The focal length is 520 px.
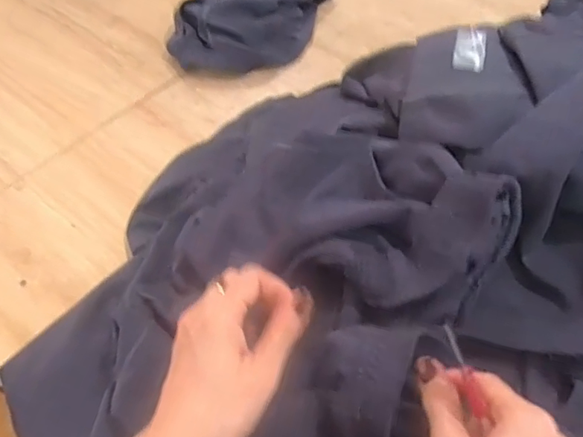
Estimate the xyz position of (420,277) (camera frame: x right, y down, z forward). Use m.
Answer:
(0.096, 0.043, 0.398)

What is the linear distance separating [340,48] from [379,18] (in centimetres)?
11.0

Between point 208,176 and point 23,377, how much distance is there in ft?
0.99

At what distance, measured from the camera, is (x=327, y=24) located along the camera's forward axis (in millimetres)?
929

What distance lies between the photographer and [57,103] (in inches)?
31.22

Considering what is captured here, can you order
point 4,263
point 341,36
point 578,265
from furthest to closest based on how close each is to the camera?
1. point 341,36
2. point 4,263
3. point 578,265

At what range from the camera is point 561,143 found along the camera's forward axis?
1.274ft

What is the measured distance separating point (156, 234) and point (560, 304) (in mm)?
424

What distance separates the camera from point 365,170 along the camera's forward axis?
47.0cm

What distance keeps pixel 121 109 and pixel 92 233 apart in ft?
0.75

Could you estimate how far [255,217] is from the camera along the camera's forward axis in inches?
20.85

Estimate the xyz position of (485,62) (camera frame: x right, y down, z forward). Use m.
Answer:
(0.170, -0.139, 0.459)

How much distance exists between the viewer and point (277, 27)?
33.36 inches

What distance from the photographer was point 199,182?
2.150 ft

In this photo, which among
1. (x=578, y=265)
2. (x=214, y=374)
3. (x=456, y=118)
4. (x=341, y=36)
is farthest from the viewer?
(x=341, y=36)

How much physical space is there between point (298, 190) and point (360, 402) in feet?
0.65

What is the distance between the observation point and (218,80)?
830mm

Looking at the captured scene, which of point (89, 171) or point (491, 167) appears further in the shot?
point (89, 171)

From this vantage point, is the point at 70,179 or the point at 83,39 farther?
the point at 83,39

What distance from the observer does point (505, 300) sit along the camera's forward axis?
1.338ft

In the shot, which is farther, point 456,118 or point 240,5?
point 240,5

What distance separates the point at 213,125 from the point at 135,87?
0.472ft

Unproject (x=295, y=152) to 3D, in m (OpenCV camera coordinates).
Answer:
(0.003, -0.066, 0.510)
